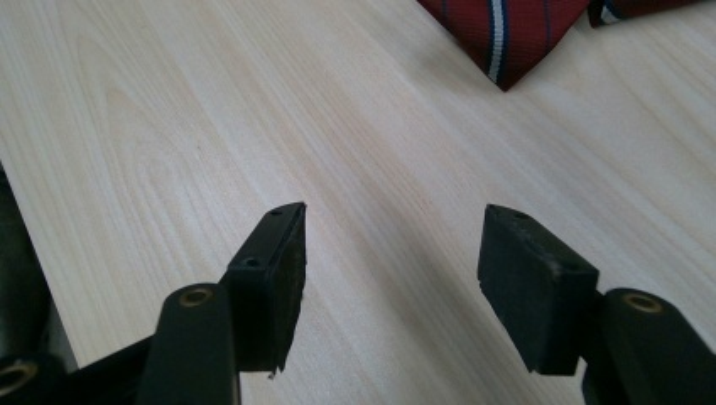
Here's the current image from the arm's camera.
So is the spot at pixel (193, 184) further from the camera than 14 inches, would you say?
No
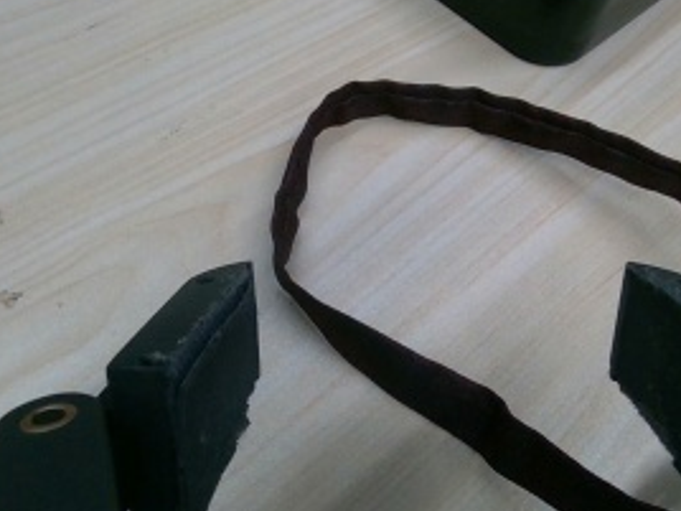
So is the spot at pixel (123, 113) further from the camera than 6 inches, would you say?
Yes
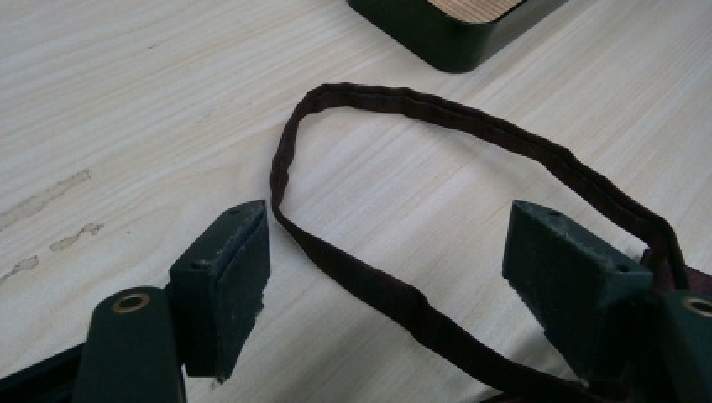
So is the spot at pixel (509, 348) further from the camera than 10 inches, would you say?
No
